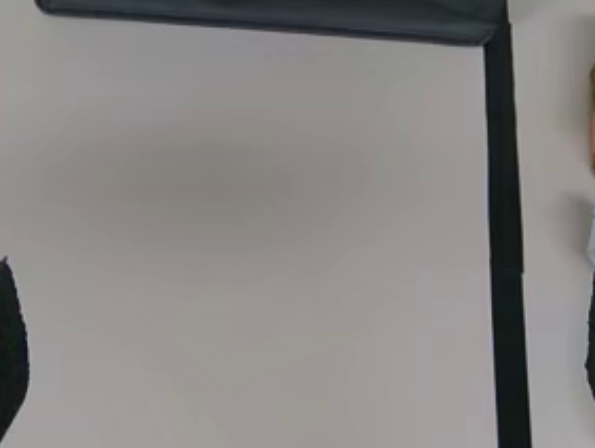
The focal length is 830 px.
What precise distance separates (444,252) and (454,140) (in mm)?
75

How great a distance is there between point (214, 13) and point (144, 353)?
8.69 inches

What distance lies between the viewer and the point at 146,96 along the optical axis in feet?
1.687

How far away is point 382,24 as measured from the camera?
1.716ft

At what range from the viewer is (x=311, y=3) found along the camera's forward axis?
1.702ft

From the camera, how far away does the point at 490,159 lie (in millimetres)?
495

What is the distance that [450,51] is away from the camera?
0.529 m

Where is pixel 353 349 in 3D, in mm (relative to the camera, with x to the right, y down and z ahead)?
(31, 67, 445)

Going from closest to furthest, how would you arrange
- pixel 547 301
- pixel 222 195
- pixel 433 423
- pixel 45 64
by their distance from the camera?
1. pixel 433 423
2. pixel 547 301
3. pixel 222 195
4. pixel 45 64

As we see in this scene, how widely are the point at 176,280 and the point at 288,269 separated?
61 millimetres

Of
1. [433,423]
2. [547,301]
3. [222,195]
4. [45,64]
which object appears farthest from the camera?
[45,64]

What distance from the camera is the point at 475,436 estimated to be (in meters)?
0.424

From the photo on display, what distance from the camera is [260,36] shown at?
0.533m

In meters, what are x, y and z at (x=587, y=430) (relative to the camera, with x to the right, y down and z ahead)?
(0.153, 0.109, 0.425)

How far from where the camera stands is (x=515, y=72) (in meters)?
0.523

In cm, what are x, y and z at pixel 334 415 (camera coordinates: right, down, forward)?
(2.0, 9.9, 43.0)

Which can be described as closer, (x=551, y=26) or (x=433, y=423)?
(x=433, y=423)

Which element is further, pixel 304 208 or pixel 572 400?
pixel 304 208

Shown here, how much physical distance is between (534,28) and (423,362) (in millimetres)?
242

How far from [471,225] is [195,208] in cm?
15.9

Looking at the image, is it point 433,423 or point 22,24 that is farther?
point 22,24

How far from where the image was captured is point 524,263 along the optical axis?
0.466 metres

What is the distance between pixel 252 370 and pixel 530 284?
16.2 centimetres
